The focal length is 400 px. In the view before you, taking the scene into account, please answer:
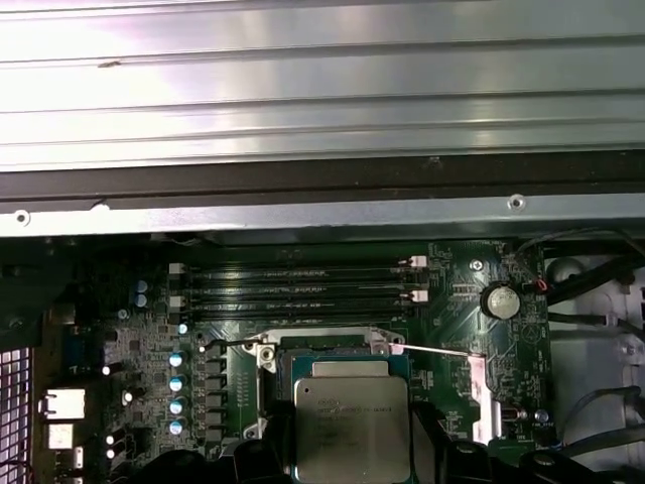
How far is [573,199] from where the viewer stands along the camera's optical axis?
0.11 metres

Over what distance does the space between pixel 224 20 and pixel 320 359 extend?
10.55 inches

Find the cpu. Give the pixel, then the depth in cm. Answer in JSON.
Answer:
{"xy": [353, 425], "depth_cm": 15.0}

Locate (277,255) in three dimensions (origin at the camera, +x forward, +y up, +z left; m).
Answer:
(0.258, -0.005, 0.028)

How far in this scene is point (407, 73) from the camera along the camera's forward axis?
0.29m

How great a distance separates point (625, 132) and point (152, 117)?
34.3cm

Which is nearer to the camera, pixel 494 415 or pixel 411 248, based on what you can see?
pixel 494 415

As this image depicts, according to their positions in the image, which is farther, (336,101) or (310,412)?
(336,101)

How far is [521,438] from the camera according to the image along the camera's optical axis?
0.24 m

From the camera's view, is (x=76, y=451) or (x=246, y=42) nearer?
(x=76, y=451)

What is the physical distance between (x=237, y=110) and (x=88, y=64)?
0.12 meters

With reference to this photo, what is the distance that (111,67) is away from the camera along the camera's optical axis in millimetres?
300

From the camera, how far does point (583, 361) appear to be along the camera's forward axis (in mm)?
262

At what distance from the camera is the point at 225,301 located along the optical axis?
256mm

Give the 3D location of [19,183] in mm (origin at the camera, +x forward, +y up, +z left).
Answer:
(112, 18, 85)

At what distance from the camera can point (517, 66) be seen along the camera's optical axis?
0.29 meters

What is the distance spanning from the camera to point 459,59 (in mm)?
289

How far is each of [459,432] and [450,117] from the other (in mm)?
213
